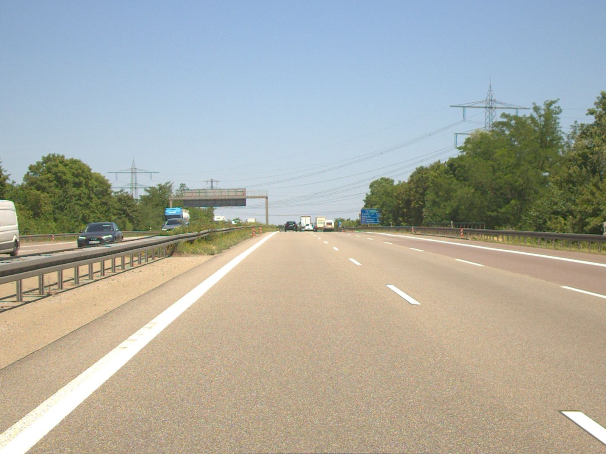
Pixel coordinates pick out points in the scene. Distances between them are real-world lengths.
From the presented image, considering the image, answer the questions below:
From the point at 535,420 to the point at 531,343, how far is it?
228 inches

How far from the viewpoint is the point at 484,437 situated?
29.0 feet

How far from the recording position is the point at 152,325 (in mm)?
17582

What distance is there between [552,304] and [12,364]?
1151 cm

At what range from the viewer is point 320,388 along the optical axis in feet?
37.1

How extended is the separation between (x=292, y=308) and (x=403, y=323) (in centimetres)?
294

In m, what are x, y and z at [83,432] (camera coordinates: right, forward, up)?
(-1.51, 8.99, -1.41)

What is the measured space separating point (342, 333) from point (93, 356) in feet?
12.7

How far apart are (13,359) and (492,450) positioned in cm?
680

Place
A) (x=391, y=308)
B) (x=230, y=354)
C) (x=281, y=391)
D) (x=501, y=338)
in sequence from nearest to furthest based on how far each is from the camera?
(x=281, y=391) → (x=230, y=354) → (x=501, y=338) → (x=391, y=308)

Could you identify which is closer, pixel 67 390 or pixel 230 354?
pixel 67 390

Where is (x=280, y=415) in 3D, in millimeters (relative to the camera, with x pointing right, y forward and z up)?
(-175, 9904, -1433)

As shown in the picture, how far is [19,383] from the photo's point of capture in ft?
37.7

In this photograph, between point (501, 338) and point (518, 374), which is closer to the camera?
point (518, 374)

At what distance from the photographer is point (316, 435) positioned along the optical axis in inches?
350

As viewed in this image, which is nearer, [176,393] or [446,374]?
[176,393]

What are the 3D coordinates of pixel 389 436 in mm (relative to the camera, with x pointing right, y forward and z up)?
(593, 8867, -1422)

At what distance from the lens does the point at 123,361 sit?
43.7 ft

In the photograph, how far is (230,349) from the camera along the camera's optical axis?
14.6m

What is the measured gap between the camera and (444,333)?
655 inches

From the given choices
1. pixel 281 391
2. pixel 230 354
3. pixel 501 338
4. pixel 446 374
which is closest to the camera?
pixel 281 391

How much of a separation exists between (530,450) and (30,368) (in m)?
5.91

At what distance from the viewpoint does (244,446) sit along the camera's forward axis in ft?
28.0
